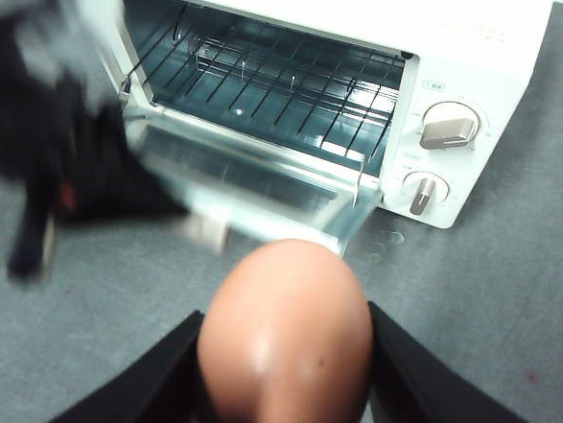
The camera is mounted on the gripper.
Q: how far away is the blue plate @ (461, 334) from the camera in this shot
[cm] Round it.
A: Not visible.
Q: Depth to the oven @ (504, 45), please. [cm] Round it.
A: 26 centimeters.
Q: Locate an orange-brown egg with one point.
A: (283, 343)
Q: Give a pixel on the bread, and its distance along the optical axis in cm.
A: Bread not found.
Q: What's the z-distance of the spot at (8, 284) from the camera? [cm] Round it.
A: 41 centimeters.
